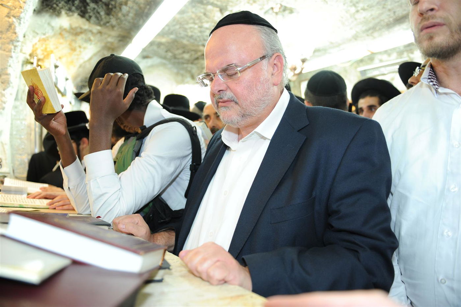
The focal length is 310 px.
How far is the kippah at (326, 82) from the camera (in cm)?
117.5
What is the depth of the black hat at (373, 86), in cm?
155.0
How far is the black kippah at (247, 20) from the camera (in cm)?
73.5
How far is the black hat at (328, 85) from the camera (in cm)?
117.5
